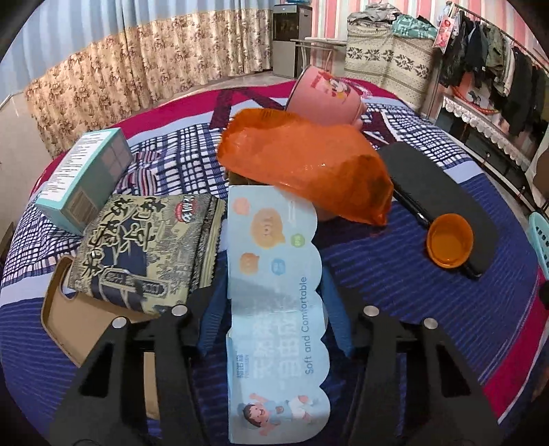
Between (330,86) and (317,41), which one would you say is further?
(317,41)

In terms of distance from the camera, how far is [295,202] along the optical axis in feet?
0.389

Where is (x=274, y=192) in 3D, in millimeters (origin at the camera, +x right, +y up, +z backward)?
(0, 15, -118)

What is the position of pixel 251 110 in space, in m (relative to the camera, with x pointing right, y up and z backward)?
(-0.017, 0.078, -0.140)

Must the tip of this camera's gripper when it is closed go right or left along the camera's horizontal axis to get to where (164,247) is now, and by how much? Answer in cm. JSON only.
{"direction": "left", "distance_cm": 7.0}

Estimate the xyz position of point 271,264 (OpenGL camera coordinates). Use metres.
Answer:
(-0.001, -0.024, -0.111)

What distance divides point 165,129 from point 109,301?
206 millimetres

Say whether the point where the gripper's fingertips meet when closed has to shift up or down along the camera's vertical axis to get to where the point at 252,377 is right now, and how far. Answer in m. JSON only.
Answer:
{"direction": "down", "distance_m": 0.045}

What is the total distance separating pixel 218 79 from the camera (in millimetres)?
2040

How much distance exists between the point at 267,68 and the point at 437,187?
291.8 centimetres

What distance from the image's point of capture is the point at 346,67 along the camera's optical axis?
59.74 inches

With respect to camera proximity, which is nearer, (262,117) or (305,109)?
(262,117)

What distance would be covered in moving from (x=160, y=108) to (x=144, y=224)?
0.719ft

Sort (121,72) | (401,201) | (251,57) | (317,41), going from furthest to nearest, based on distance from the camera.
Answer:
(251,57)
(317,41)
(121,72)
(401,201)

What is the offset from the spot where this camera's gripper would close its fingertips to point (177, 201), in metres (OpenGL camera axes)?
(-0.072, 0.047, -0.017)

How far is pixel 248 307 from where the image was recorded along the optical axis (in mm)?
105

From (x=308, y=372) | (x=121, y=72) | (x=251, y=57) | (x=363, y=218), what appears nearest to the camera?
(x=308, y=372)

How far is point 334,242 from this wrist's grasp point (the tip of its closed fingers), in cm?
4.5

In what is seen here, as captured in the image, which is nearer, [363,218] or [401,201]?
[363,218]

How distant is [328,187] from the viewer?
0.117 m

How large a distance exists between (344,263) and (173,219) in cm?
11.9

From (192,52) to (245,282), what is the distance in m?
2.467

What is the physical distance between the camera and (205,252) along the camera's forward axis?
0.126 meters

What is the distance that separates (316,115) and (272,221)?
118mm

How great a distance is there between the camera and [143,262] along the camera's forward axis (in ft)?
0.368

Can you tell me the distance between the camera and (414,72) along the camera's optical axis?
1.126m

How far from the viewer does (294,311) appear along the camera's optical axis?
105 millimetres
